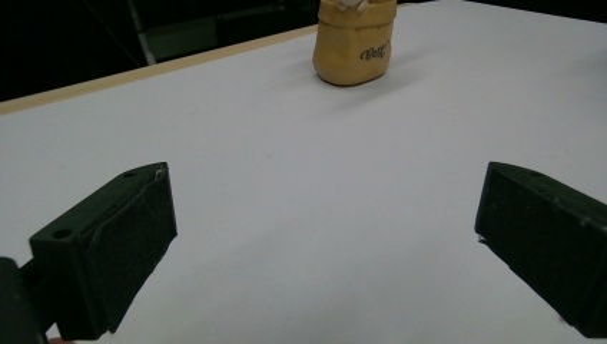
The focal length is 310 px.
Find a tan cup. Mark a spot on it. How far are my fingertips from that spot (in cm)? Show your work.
Where the fingertips would meet: pixel (329, 192), depth ≈ 11.4 cm
Tan cup: pixel (354, 43), depth ≈ 30.1 cm
Forward = object depth - fingertip depth = 30.1 - 11.4 = 18.7 cm
Right of the fingertips ≈ 4.0 cm
Down from the fingertips ≈ -13.2 cm
Straight-line distance = sqrt(forward^2 + right^2 + down^2) = sqrt(18.7^2 + 4.0^2 + (-13.2)^2) = 23.2 cm
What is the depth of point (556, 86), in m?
0.315
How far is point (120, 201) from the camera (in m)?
0.070
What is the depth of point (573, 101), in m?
0.291
